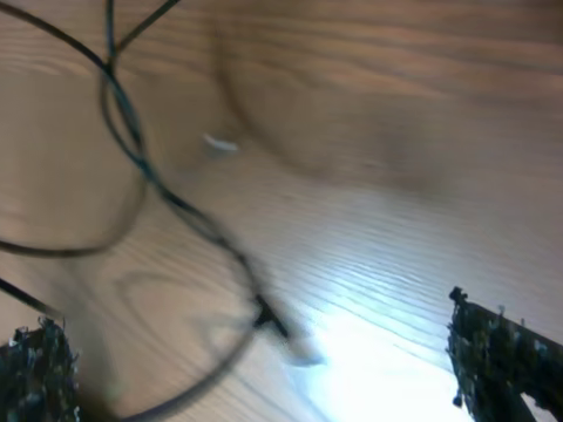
Of the point at (116, 273) and the point at (363, 99), the lower depth value goes to the point at (363, 99).
From where the picture was taken, the point at (530, 21) is about 0.220 m away.
The depth at the point at (225, 209) is 0.321 m.
The Euclidean distance from the point at (530, 21) to the point at (225, 209) measures 0.234 m.
In the comparison between the point at (108, 317) and the point at (169, 127), the closer to the camera is the point at (169, 127).
